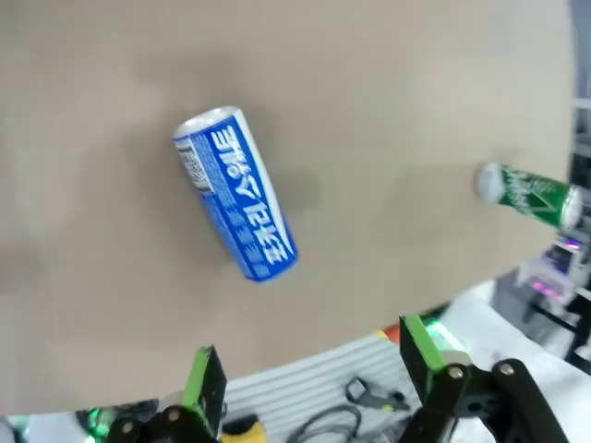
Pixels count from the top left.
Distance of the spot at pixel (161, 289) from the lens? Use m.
Close to 0.279 meters.
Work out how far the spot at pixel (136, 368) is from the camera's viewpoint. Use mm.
Close to 297 millimeters.
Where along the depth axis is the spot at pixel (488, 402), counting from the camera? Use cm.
Estimated at 8.7 centimeters.
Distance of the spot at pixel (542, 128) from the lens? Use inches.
Close to 17.9 inches.
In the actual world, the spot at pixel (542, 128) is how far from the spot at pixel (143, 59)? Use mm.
Roughly 607 millimeters in a straight line.
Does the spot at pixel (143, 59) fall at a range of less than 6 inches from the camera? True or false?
False
